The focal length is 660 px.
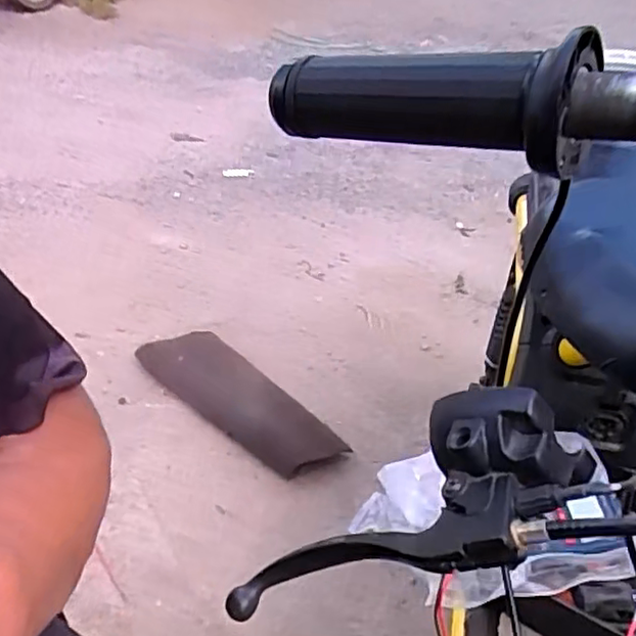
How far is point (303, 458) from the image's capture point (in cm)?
128.6

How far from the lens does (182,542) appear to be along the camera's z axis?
1.156 metres

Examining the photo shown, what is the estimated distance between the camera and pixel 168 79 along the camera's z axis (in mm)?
2615

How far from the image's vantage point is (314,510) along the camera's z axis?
1.231 m

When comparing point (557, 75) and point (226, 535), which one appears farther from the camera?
point (226, 535)

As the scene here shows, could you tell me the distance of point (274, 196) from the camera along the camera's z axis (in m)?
2.088

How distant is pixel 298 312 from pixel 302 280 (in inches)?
5.35

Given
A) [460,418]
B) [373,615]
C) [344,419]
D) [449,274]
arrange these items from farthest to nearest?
[449,274]
[344,419]
[373,615]
[460,418]

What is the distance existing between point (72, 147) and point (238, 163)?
2.050ft

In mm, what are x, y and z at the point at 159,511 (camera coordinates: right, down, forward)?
(-293, 357, 1208)

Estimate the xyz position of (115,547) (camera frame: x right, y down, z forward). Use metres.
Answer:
(-0.353, 0.399, 1.141)

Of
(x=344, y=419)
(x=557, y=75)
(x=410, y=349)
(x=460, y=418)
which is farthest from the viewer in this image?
(x=410, y=349)

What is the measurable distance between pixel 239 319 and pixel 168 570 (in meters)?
0.695

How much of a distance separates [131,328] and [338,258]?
637mm

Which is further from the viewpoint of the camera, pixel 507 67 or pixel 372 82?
pixel 372 82

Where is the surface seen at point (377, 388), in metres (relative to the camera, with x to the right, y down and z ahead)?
(0.138, 0.162, 1.513)

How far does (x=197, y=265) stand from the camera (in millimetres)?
1824

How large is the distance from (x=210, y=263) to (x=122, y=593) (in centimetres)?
97.9

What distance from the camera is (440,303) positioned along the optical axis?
71.26 inches

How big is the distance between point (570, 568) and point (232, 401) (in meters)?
0.820

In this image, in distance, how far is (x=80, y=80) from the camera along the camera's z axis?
2.547 meters

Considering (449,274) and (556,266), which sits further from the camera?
(449,274)

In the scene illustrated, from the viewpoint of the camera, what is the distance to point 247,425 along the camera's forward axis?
1341 millimetres
